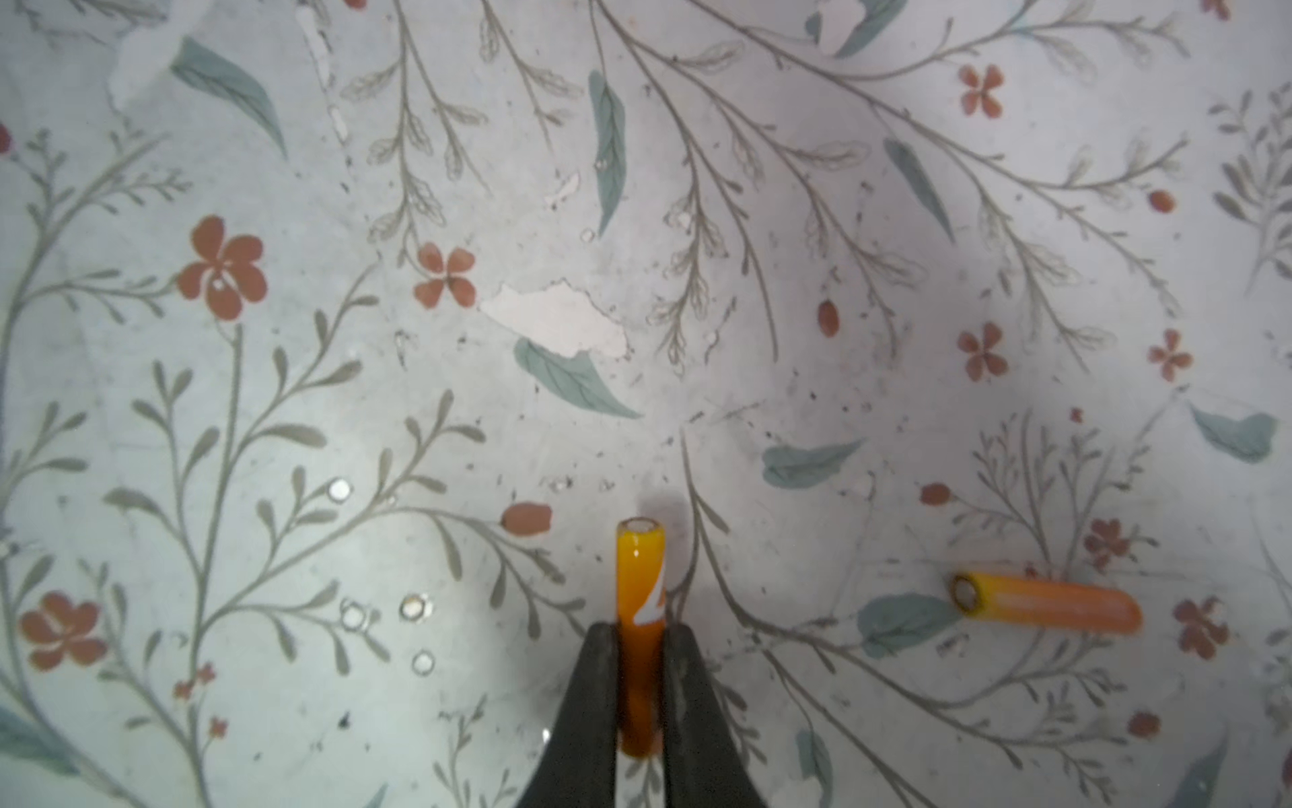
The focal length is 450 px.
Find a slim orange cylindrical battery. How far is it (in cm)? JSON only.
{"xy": [1056, 604], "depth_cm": 10.7}
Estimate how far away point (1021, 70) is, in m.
0.12
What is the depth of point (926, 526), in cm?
11.3
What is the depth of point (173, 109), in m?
0.10
